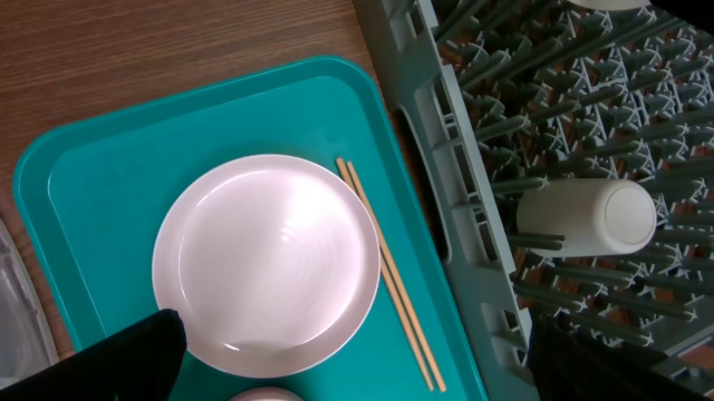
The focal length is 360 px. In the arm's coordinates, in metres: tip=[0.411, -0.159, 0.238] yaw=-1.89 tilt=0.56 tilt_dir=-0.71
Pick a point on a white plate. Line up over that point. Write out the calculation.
White plate: at (268, 262)
Where the gripper would land: (294, 254)
Gap right in the image ≈ -0.023 m
Gap up in the image ≈ -0.007 m
Image right, in the arm's axes = (cos(yaw), sin(yaw)) = (cos(-1.89), sin(-1.89)) = (-0.314, -0.949)
Image up, in the arm's axes = (-sin(yaw), cos(yaw)) = (0.949, -0.314)
Move = gap right · image right + gap up · image up = -0.023 · (-0.314, -0.949) + (-0.007) · (0.949, -0.314) = (0.001, 0.024) m
Goal = tip + move = (0.411, -0.159) + (0.001, 0.024) = (0.412, -0.135) m
Length of the move = √(0.001² + 0.024²) = 0.024 m
Lined up to begin with (within 0.02 m)? 0.024 ≥ 0.02, so no
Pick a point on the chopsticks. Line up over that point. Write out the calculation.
Chopsticks: at (384, 267)
Where the gripper would land: (294, 254)
Gap right in the image ≈ 0.083 m
Gap up in the image ≈ -0.013 m
Image right, in the arm's axes = (cos(yaw), sin(yaw)) = (cos(-1.89), sin(-1.89)) = (-0.314, -0.949)
Image up, in the arm's axes = (-sin(yaw), cos(yaw)) = (0.949, -0.314)
Move = gap right · image right + gap up · image up = 0.083 · (-0.314, -0.949) + (-0.013) · (0.949, -0.314) = (-0.038, -0.075) m
Goal = tip + move = (0.411, -0.159) + (-0.038, -0.075) = (0.373, -0.234) m
Length of the move = √((-0.038)² + (-0.075)²) = 0.084 m
Lined up to begin with (within 0.02 m)? 0.084 ≥ 0.02, so no
